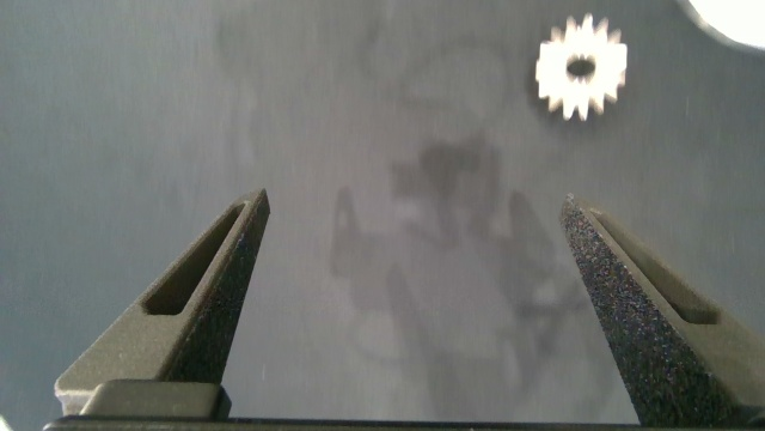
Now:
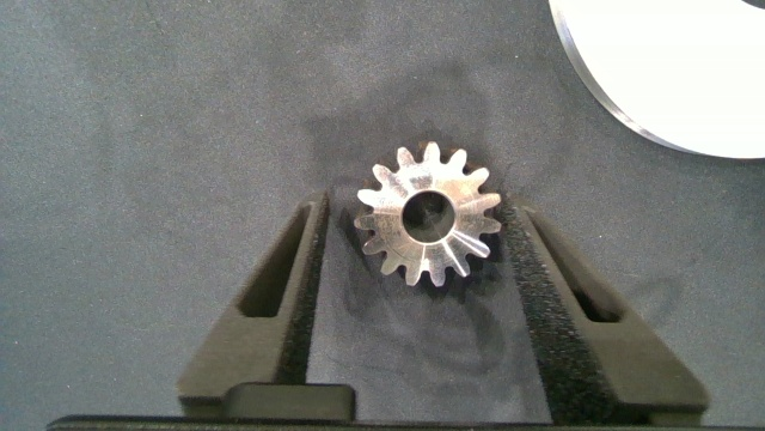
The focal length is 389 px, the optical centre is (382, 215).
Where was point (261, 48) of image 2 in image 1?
out of view
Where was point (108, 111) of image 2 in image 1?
[375, 16]
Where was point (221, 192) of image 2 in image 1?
[436, 68]
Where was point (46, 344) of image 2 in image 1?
[310, 165]
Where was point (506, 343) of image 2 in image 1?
[614, 183]
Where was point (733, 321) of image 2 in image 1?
out of view
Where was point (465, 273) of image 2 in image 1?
[598, 110]
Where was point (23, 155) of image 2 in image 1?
[321, 42]
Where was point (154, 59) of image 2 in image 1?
out of view
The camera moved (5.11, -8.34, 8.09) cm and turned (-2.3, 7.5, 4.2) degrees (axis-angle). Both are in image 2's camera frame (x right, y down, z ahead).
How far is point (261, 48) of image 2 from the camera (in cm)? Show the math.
In image 1: out of view, so can't triangulate
Depth ~ 12.4 cm
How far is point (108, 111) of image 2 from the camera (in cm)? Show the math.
In image 1: (375, 16)
Lens distortion: small
Without the rotation = (375, 16) rotated by (2.3, -7.5, -4.2) degrees = (307, -4)
Shift in x = 307 - 108 = 199 px
Pixels from centre = 307 - 382 = -75 px
Depth = (focal length * move right - pixels from centre * move ahead) / shift = (389 * 5.11 - (-75) * 8.09) / 199 = (1987.79 - (-606.75)) / 199 = 2594.54 / 199 = 13.0 cm
